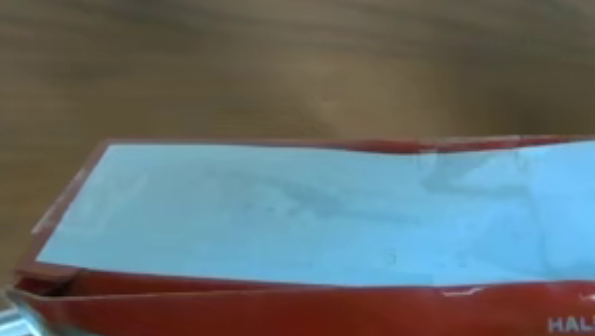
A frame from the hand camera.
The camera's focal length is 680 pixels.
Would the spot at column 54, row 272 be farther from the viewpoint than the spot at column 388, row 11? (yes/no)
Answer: No.
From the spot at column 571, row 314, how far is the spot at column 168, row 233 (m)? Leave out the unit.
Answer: 0.040
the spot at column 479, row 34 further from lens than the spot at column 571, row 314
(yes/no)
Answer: Yes.
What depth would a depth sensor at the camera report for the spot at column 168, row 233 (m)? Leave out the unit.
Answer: 0.071
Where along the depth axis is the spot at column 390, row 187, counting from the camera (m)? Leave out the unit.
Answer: 0.073
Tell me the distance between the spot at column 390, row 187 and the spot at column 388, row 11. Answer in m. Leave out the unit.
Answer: 0.397
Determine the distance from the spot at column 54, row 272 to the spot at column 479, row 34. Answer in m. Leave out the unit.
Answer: 0.453
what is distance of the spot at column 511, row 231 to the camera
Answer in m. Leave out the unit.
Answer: 0.067
